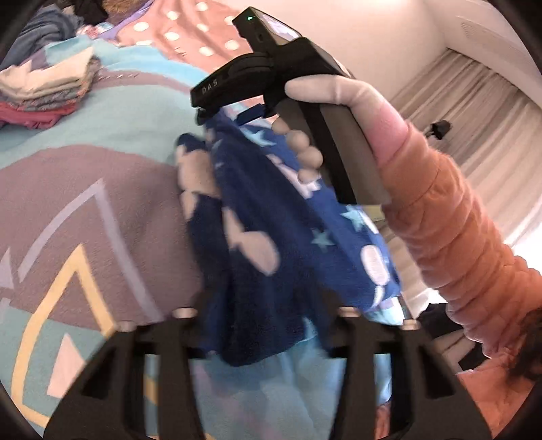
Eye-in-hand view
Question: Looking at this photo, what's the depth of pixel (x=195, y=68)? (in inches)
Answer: About 21.7in

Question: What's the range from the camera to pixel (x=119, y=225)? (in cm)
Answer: About 12.2cm

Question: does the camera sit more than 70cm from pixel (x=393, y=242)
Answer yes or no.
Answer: Yes

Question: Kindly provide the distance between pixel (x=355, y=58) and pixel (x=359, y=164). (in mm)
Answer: About 1629mm

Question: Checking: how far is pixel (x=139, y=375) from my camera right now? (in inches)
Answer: About 1.7in

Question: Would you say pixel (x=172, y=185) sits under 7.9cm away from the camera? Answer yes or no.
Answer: No

